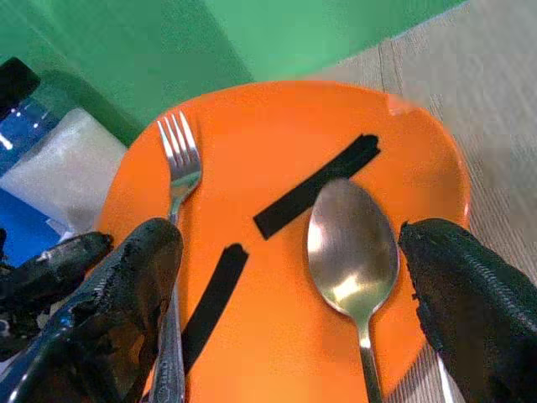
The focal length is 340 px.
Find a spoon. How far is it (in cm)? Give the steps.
Pixel: (351, 253)
Opposite edges: (320, 293), (393, 288)
Size in pixels = √((393 - 320)² + (293 - 288)²) = 73 px
True size ≈ 3.3 cm
Depth = focal length · true size / size in pixels = 340 · 3.3 / 73 = 15.4 cm
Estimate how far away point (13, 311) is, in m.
0.21
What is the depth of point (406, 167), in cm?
18.0
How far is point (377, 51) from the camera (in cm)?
29.8
